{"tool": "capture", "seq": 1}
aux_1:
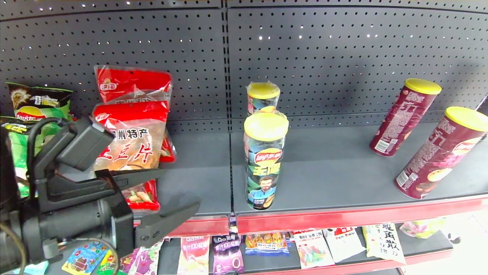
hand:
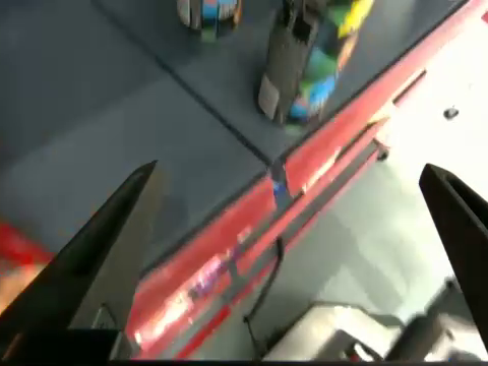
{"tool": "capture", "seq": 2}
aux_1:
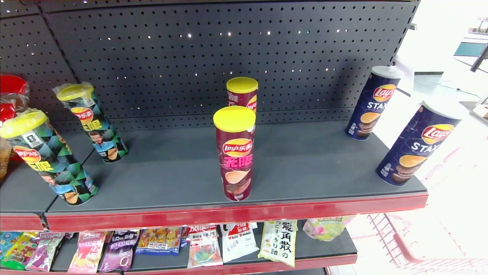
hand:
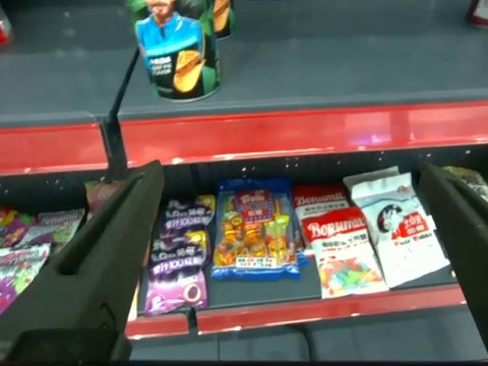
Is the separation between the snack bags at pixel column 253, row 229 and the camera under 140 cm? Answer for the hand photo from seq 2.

Yes.

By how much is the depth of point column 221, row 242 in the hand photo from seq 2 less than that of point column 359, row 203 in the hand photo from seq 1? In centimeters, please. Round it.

70 cm.

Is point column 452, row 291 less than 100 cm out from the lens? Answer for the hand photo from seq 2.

Yes.

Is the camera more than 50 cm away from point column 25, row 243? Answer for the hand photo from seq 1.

No.

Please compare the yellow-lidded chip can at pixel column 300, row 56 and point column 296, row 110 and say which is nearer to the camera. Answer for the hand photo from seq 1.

The yellow-lidded chip can at pixel column 300, row 56.

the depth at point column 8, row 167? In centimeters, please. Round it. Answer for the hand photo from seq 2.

31 cm.

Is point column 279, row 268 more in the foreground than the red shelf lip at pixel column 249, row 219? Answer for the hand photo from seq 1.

No.

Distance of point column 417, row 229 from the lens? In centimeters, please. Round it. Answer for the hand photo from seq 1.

136 cm.

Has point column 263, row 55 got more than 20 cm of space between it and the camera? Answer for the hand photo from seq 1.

Yes.

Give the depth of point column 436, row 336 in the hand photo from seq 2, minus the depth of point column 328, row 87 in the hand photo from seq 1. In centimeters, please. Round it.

62 cm.

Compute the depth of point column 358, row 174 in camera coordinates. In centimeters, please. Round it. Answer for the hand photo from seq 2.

78 cm.

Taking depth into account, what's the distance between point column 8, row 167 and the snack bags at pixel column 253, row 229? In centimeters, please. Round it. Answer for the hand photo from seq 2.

44 cm.

